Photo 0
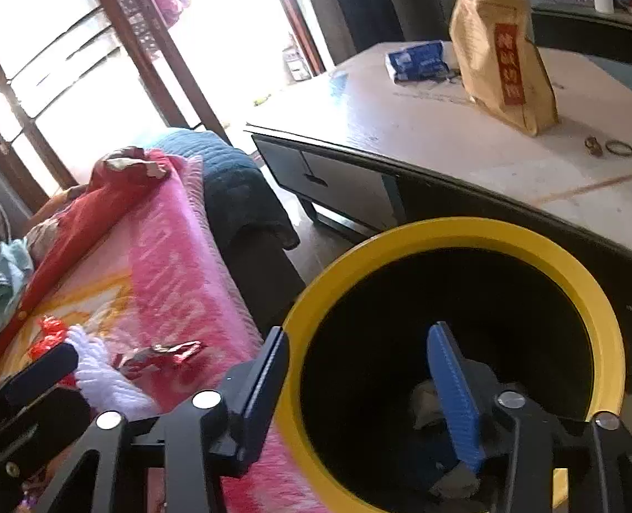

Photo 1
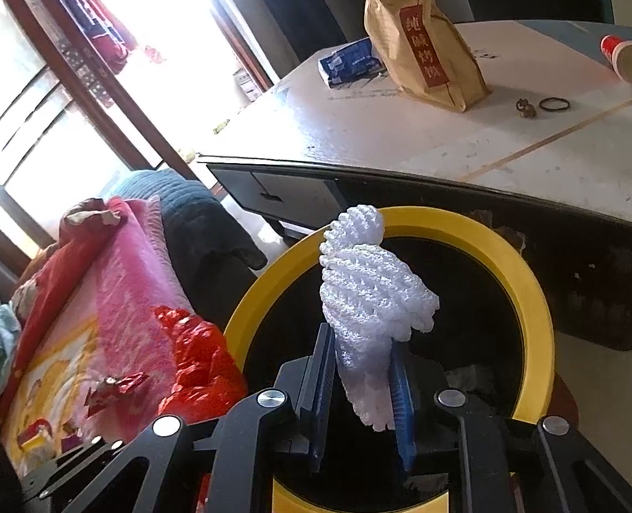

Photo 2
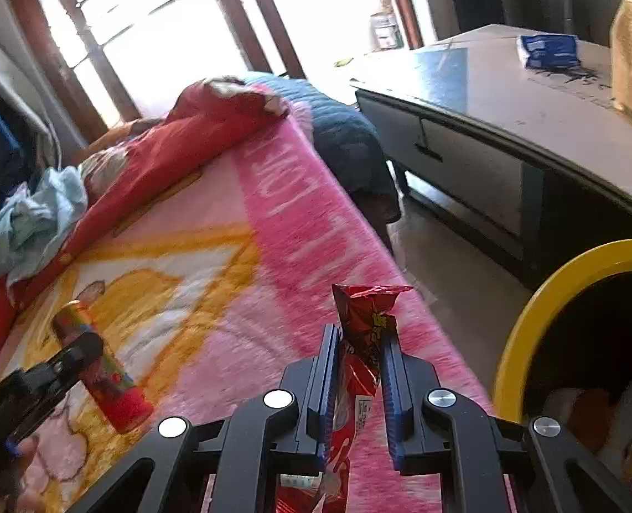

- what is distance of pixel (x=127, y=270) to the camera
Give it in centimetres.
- 35 centimetres
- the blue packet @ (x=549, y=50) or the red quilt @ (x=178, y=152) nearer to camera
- The red quilt
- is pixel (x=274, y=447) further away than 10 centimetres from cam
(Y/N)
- N
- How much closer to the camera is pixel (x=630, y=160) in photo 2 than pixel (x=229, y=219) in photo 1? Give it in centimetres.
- 50 centimetres
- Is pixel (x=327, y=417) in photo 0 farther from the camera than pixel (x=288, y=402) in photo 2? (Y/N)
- Y
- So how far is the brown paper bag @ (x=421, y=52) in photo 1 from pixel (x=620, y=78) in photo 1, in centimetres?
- 35 centimetres
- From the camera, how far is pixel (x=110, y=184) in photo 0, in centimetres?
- 53 centimetres
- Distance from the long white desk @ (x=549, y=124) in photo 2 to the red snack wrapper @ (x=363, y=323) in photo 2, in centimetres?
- 56 centimetres
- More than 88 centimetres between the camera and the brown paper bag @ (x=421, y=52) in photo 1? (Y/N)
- N
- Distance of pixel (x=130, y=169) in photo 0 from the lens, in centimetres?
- 51 centimetres
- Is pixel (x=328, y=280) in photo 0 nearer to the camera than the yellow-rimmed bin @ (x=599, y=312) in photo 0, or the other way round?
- The yellow-rimmed bin @ (x=599, y=312) in photo 0
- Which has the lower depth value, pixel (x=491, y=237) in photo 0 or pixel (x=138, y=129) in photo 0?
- Pixel (x=491, y=237) in photo 0
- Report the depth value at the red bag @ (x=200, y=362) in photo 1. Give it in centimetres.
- 17 centimetres
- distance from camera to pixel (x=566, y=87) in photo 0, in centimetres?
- 51 centimetres
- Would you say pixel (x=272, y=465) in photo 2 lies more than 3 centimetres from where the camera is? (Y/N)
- Y
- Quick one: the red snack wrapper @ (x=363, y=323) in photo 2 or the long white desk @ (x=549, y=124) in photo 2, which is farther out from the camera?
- The long white desk
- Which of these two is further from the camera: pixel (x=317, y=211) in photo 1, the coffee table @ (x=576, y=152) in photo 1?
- Pixel (x=317, y=211) in photo 1
